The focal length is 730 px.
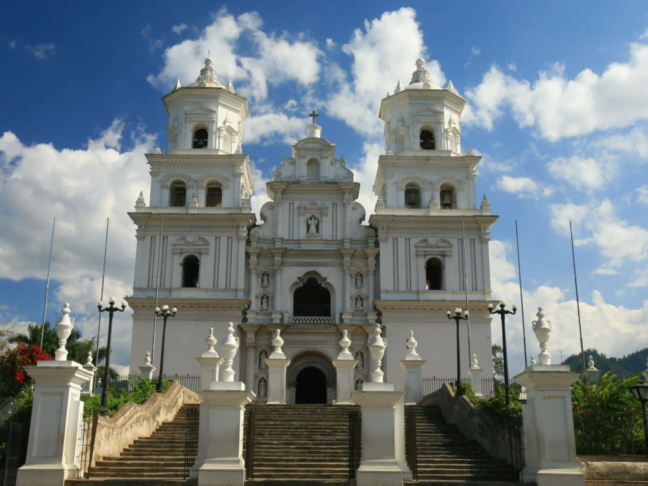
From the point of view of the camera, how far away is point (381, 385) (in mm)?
13059

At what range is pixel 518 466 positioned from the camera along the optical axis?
14550mm

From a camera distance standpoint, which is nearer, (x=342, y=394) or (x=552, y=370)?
(x=552, y=370)

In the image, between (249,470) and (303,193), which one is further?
(303,193)

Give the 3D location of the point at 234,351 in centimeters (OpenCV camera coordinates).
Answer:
(-179, 217, 1451)

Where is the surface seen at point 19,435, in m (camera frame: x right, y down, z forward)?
(-5.80, 3.67, 13.79)

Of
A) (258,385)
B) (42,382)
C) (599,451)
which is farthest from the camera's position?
(258,385)

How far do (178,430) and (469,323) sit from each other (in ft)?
54.3

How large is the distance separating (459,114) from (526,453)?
26.6 metres

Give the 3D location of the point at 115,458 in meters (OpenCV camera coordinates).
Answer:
(-4.44, 4.57, 15.43)

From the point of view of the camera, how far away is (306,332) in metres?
33.0

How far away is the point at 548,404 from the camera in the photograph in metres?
12.8

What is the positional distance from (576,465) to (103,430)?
9.18 meters

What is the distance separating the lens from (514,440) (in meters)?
14.7

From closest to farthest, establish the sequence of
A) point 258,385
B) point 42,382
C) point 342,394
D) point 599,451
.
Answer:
point 42,382 → point 599,451 → point 342,394 → point 258,385

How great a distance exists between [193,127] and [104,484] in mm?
25725

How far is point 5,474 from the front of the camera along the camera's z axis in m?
12.8

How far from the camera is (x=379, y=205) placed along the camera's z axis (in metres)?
34.7

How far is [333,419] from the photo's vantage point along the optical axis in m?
18.8

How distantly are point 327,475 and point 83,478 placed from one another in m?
4.68

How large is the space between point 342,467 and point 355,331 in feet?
58.4

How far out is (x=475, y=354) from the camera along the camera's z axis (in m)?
31.8
